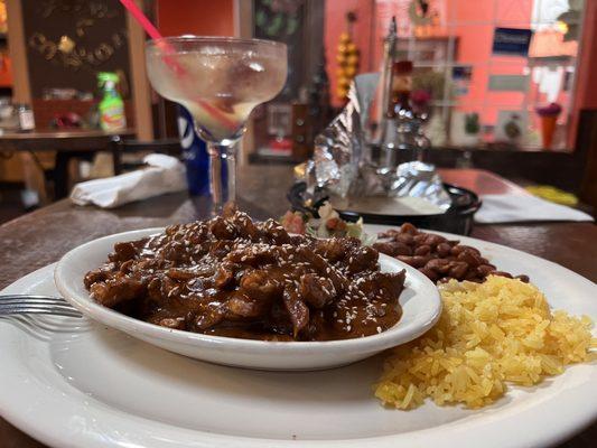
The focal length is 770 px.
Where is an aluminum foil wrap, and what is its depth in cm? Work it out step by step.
Location: (360, 169)
Endpoints: (315, 141), (450, 203)
Apparent size = √((450 - 315)² + (203 - 141)²) = 149 px
Real size ≈ 14.1 cm
Distance from the camera = focal length · real size / apparent size = 770 · 14.1 / 149 = 72.9 cm
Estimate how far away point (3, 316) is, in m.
0.483
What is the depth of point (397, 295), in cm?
50.3
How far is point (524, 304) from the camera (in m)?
0.498
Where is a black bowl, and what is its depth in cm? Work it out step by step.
Location: (435, 221)
Endpoints: (289, 201), (473, 214)
Apparent size = √((473 - 289)² + (214 - 201)²) = 184 px
Real size ≈ 16.5 cm
Distance from the camera = focal length · real size / apparent size = 770 · 16.5 / 184 = 69.0 cm
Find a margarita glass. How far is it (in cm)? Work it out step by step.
Location: (217, 92)
Endpoints: (208, 38), (233, 202)
Apparent size = √((233 - 208)² + (202 - 38)²) = 166 px
Real size ≈ 15.0 cm
Distance from the camera = focal length · real size / apparent size = 770 · 15.0 / 166 = 69.6 cm
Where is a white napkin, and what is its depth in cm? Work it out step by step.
Location: (524, 210)
Endpoints: (481, 207), (591, 217)
Apparent size = √((591 - 481)² + (217 - 207)²) = 110 px
Real size ≈ 11.3 cm
Distance from the camera = focal length · real size / apparent size = 770 · 11.3 / 110 = 79.1 cm
